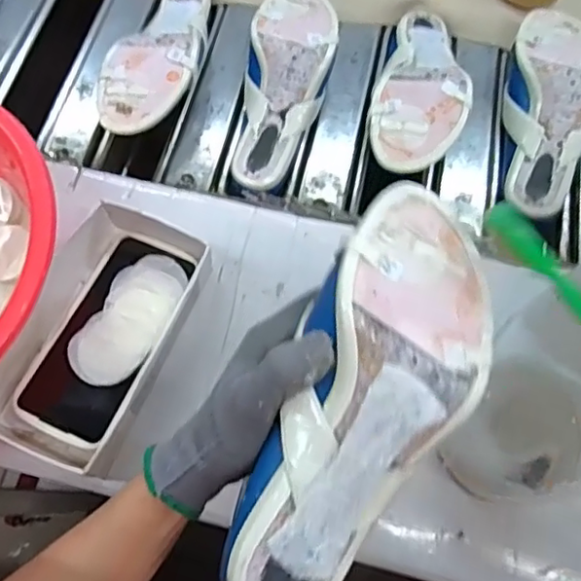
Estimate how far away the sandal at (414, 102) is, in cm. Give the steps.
Edges: (441, 20), (385, 170)
Real size ≈ 16.0 cm
Apparent size = √((441 - 385)² + (170 - 20)²) = 160 px
Focal length ≈ 600 px
Distance = focal length · real size / apparent size = 600 · 16.0 / 160 = 60.0 cm
